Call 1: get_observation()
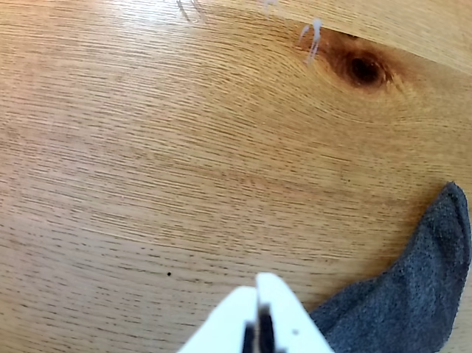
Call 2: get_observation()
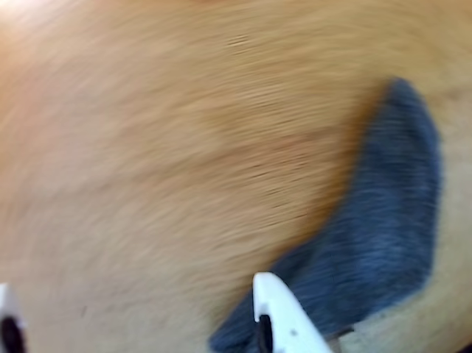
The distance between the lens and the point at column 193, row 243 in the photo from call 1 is 11.9 centimetres.
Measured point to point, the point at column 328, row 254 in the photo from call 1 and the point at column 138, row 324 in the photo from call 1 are 13.3 centimetres apart.
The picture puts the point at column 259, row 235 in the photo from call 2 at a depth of 12.0 centimetres.
